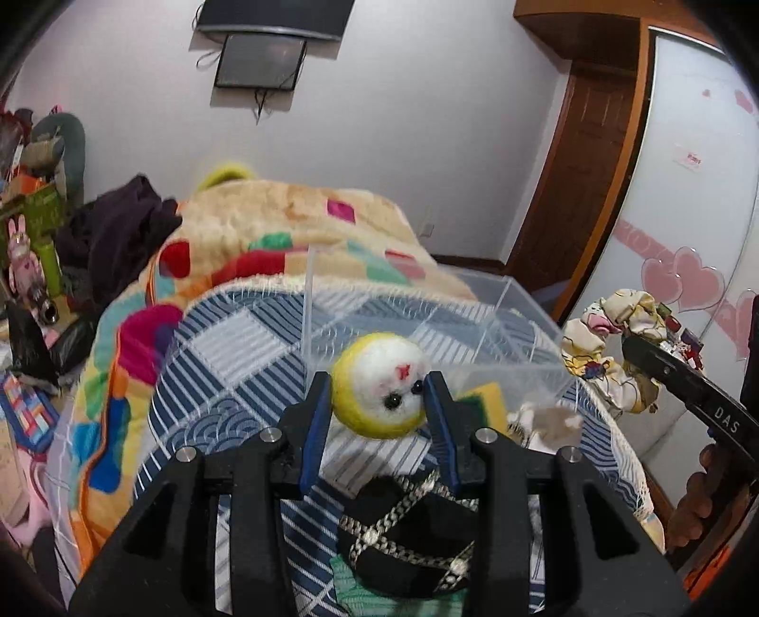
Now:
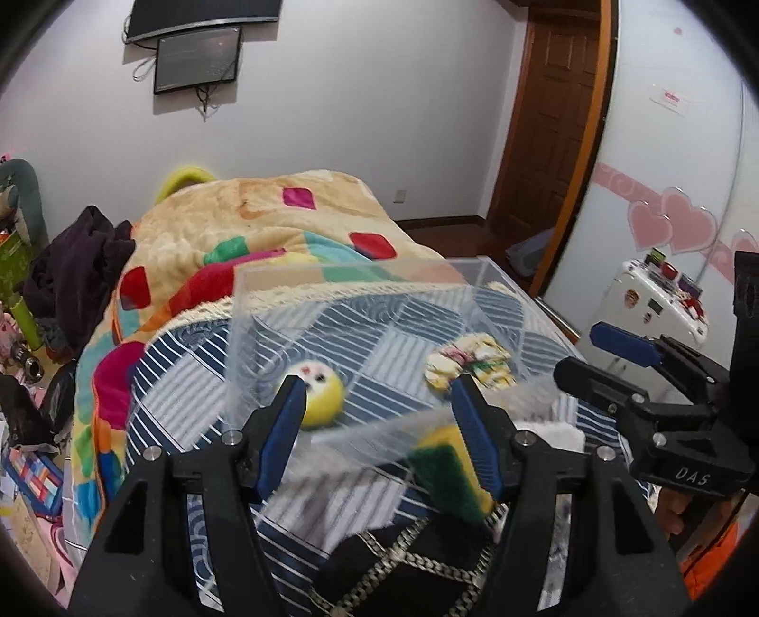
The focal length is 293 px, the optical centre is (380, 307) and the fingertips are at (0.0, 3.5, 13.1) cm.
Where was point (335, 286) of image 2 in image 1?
[377, 284]
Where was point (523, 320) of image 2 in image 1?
[534, 339]
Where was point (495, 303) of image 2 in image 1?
[512, 322]
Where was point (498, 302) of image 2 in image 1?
[514, 321]
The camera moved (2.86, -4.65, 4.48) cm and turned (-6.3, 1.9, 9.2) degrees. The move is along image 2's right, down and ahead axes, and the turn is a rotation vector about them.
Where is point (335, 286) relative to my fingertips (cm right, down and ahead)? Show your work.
Match in image 1: (377, 284)
Lens distortion: small
Corrected for the turn = (377, 284) rotated by (6.3, -1.9, -9.2) degrees = (361, 253)
Disparity in y = 253 - 286 = -33 px
Pixels from centre = 253 - 307 = -54 px
Depth = (focal length * move down - pixels from centre * move ahead) / disparity = (293 * (-4.65) - (-54) * 4.48) / (-33) = (-1362.45 - (-241.92)) / (-33) = -1120.53 / (-33) = 34.0 cm
Right of the camera = (x - centre x) * depth / focal length = (335 - 380) * 34.0 / 293 = -5.2 cm
Down from the camera = (y - centre y) * depth / focal length = (286 - 307) * 34.0 / 293 = -2.4 cm
From the fingertips = (right, down, depth) - fingertips = (-5.2, -2.4, 34.0) - (0.0, 3.5, 13.1) = (-5.2, -5.9, 20.9) cm
Between the fingers? no
